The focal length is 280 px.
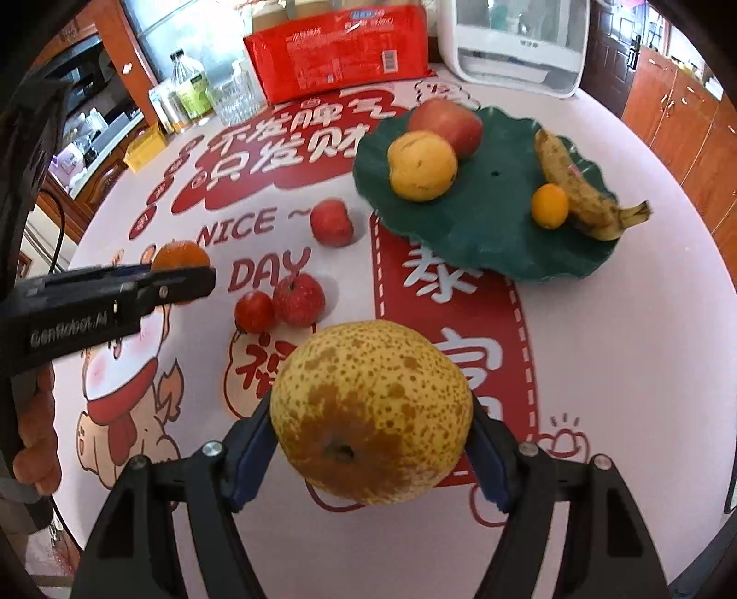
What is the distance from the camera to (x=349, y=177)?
0.237 m

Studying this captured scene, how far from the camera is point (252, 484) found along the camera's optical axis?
0.234 ft

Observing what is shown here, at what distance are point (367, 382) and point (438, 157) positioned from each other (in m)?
0.163

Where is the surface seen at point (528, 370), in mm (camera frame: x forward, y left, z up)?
(148, -95, -32)

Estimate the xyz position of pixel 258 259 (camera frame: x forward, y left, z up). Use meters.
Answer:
(0.210, 0.089, 0.046)

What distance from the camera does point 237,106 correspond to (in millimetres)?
347

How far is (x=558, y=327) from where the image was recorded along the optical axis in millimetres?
155

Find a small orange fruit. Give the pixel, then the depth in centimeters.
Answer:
(549,205), 16.1 centimeters

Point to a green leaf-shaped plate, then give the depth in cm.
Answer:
(488,221), 18.7 cm

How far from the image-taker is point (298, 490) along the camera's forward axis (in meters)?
0.137

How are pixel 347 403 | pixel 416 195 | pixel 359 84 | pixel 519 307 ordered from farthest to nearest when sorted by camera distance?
1. pixel 359 84
2. pixel 416 195
3. pixel 519 307
4. pixel 347 403

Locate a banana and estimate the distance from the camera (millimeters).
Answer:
[578,187], 155 millimeters

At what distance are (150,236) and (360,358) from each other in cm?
34.4

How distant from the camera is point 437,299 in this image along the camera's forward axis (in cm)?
17.5

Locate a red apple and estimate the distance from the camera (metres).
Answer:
[446,126], 0.180 metres

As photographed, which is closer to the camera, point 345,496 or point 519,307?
point 345,496

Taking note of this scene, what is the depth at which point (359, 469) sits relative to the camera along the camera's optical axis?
0.075 m

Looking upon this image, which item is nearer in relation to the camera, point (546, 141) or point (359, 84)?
point (546, 141)

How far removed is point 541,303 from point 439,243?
0.081m

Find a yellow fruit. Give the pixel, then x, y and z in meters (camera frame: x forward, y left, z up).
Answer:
[423, 166], at (0.168, -0.036, 0.101)

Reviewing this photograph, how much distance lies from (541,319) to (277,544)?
220mm

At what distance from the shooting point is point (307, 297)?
0.162m

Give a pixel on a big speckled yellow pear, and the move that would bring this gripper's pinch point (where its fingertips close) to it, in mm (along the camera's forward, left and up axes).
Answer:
(371, 417), offset (-57, 1, 10)
